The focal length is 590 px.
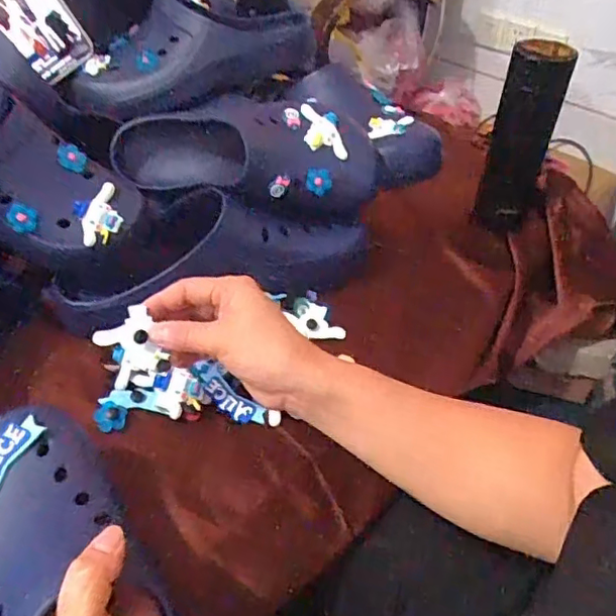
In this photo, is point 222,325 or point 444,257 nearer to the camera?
point 222,325

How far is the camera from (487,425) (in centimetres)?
41.7

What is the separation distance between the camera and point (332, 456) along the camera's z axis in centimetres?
47.8

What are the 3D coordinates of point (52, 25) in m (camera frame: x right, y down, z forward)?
(-0.298, -0.329, 0.685)

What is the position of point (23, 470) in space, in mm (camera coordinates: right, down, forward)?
(-174, 99, 359)

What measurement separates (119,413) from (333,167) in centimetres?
29.3

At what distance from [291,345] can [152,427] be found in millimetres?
150

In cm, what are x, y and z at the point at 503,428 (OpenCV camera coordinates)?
(13.8, 8.5, 41.5)

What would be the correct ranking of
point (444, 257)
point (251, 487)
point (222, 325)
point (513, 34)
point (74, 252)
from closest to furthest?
point (222, 325) → point (251, 487) → point (74, 252) → point (444, 257) → point (513, 34)

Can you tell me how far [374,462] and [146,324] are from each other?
190mm

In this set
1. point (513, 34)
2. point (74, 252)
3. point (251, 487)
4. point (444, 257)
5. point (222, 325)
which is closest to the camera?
point (222, 325)

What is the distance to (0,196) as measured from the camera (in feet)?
1.630

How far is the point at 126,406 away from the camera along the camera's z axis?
1.583 feet

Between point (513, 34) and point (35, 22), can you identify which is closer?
point (35, 22)

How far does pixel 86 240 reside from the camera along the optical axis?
51.7cm

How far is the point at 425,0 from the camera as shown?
1412 mm

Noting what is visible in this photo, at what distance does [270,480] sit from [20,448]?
0.597 ft

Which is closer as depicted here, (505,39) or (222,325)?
(222,325)

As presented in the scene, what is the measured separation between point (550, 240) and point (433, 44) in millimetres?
1061

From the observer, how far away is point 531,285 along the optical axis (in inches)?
25.49

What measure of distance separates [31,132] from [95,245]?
0.109 meters

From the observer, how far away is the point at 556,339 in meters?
0.659

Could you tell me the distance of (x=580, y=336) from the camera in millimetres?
660
